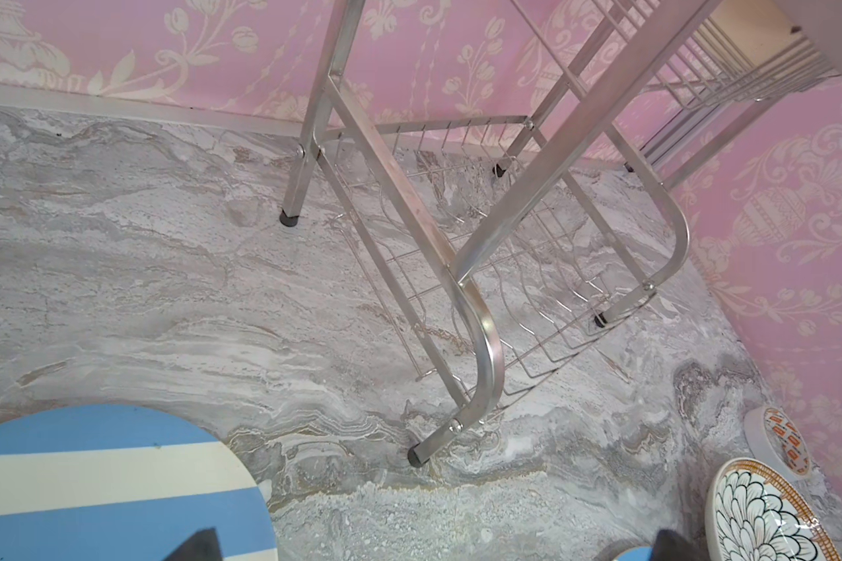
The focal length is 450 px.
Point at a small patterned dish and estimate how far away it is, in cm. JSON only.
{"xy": [775, 442], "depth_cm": 60.7}
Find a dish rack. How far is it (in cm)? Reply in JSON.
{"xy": [506, 268], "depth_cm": 52.1}
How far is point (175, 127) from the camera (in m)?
0.401
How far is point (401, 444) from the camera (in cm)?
35.7
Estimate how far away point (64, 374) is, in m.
0.277
